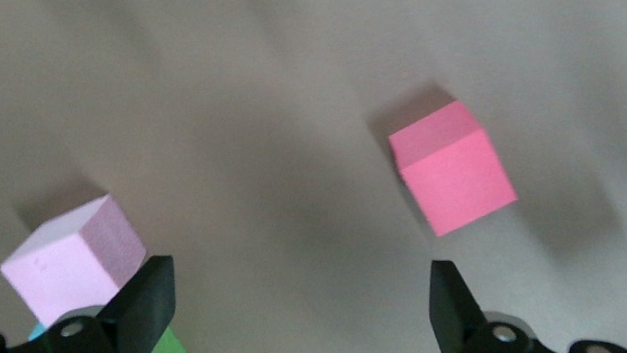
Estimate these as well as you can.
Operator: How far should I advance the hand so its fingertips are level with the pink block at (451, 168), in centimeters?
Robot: 11.9 centimeters
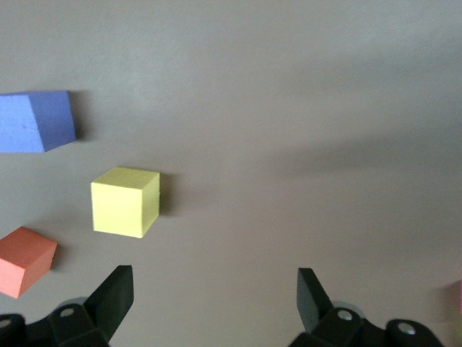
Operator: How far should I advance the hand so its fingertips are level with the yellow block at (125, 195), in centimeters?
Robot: 15.2 centimeters
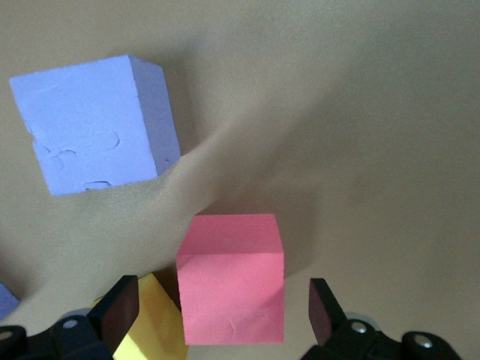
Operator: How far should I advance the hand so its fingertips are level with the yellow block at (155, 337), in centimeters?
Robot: 2.8 centimeters
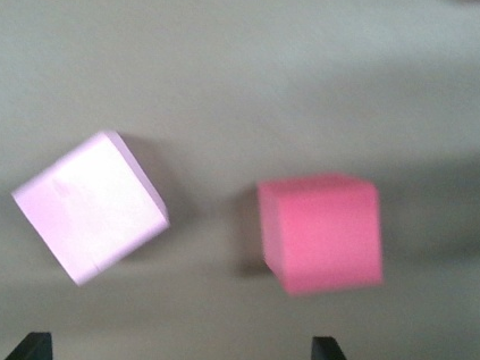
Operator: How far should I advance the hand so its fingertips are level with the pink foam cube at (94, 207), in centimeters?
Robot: 7.9 centimeters
